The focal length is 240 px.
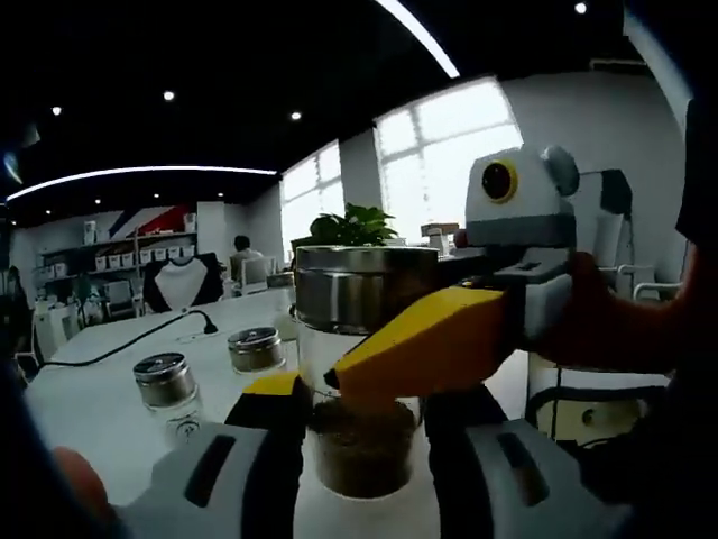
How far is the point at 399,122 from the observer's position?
2.495 m

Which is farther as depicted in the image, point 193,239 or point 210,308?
point 193,239

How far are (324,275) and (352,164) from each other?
126.80 inches

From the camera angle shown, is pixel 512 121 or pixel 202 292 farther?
pixel 512 121

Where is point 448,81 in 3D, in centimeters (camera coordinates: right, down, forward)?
(92.0, -212.5, 192.7)

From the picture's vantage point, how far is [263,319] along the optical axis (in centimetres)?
57.2

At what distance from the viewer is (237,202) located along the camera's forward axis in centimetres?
475.6

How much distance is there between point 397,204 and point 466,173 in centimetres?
90.0

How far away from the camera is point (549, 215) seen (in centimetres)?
9.6

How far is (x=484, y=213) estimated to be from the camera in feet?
0.443

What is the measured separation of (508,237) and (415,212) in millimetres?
2568

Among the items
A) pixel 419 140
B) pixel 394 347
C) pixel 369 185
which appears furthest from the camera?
pixel 369 185

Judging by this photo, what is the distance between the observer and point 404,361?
0.049 m

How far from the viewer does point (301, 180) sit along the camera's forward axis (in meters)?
3.807

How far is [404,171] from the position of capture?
2.586 meters

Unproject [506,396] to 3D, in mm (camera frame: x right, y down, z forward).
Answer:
(125, 114, 162)

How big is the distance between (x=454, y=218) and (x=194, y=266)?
2.287m
